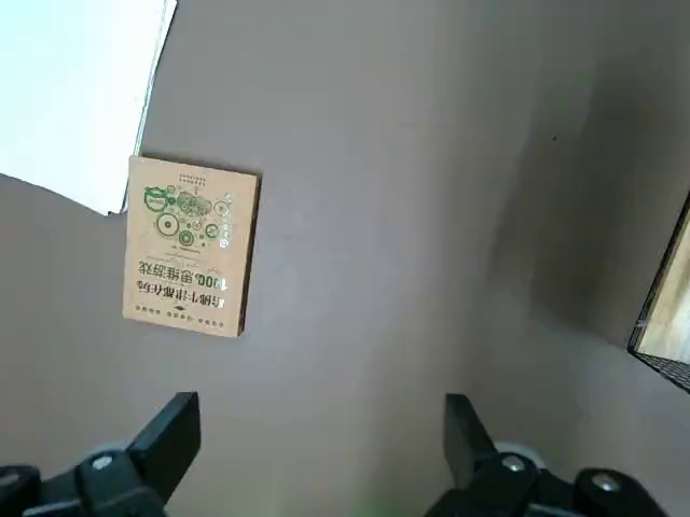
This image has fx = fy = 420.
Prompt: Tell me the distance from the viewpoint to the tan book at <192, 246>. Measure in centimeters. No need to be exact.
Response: That's 57 cm.

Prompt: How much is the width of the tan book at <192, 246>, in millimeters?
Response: Maybe 178 mm.

